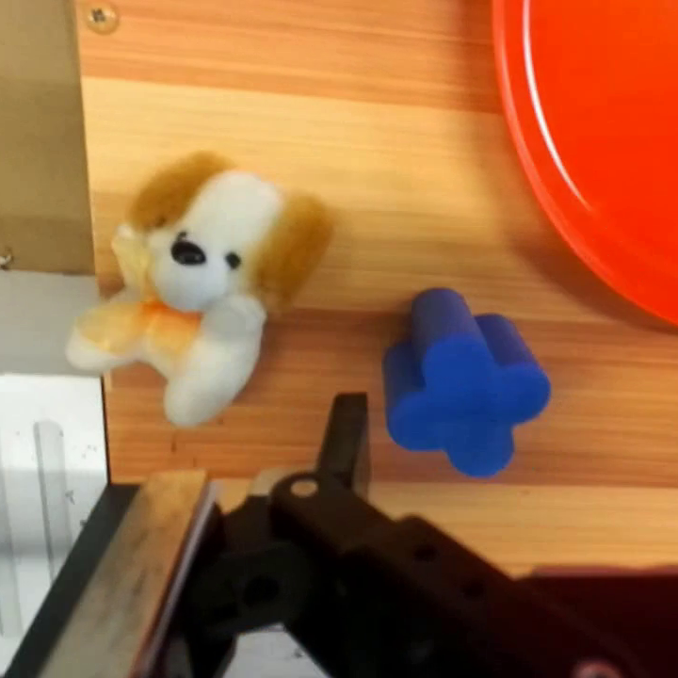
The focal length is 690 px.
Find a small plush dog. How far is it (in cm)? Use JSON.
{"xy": [207, 272], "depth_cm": 16.6}
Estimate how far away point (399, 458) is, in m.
0.228
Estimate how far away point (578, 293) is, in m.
0.211
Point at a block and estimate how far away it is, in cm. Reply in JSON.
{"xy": [469, 390], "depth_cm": 17.0}
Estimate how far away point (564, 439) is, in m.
0.231
